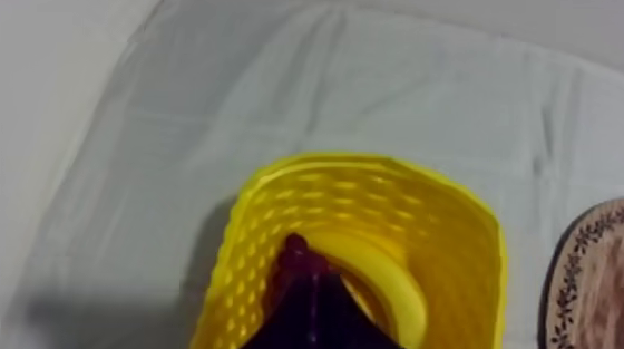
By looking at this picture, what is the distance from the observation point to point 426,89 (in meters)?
0.48

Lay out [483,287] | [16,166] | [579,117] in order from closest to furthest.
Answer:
[483,287] < [16,166] < [579,117]

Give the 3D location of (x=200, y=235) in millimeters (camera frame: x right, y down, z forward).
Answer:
(-105, 57, 394)

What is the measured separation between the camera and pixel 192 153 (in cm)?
44.0

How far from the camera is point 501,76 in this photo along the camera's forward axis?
0.49m

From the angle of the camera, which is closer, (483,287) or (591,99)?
(483,287)

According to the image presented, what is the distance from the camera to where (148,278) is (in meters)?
0.37

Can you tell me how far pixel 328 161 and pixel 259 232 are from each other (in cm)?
7.3

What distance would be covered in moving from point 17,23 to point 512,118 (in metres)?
0.53

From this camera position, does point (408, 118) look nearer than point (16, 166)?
No

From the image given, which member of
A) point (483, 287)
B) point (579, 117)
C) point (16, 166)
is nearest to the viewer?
point (483, 287)

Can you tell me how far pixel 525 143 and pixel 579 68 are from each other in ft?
0.60

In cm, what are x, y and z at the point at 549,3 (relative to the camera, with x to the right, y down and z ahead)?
(31.0, -22.3, 46.7)

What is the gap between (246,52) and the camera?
0.51 meters

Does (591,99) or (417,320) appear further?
(591,99)

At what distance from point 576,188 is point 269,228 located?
33.3 centimetres

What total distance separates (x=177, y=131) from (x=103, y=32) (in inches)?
6.61

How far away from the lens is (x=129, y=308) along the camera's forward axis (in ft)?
1.17

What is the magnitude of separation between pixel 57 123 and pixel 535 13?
599 mm

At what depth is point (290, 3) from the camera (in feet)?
1.83

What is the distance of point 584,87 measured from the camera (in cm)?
48.0

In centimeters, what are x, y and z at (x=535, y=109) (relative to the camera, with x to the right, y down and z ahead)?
(26.6, -7.8, 46.1)

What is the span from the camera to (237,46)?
20.34 inches
